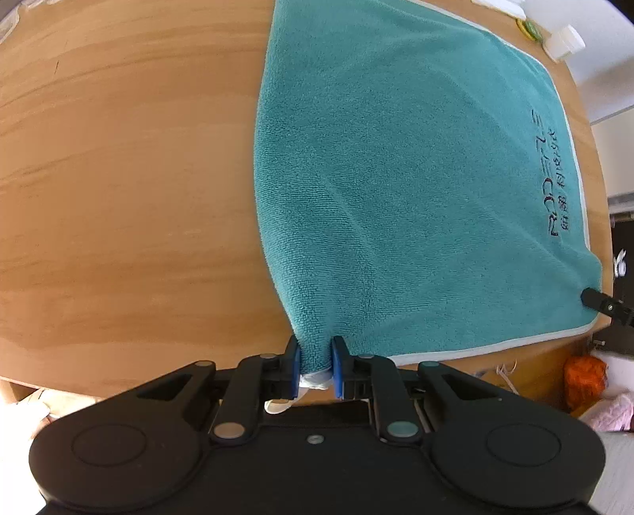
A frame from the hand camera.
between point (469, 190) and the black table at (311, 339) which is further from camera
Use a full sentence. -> I don't see a black table.
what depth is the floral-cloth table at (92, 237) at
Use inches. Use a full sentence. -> I don't see a floral-cloth table.
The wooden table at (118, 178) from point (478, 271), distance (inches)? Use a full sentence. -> The Euclidean distance from the wooden table at (118, 178) to point (478, 271) measures 9.5 inches.
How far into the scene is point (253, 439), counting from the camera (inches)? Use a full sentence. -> The range from the camera to point (253, 439) is 2.3 inches.
